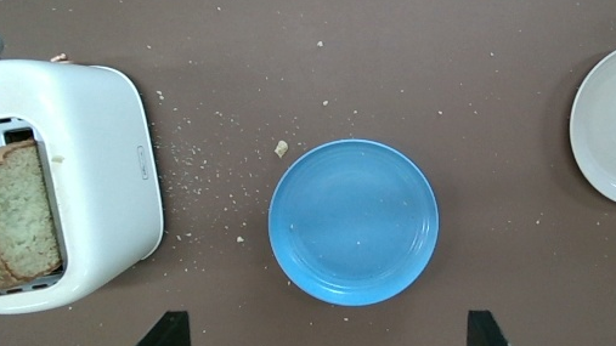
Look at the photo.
Which is nearer the gripper, the blue plate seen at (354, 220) or the top bread slice seen at (11, 232)?
the top bread slice
Estimate the straight-line distance from the gripper tips to the white toaster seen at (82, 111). No need to be exact. Don't use digits.
thirty-six centimetres
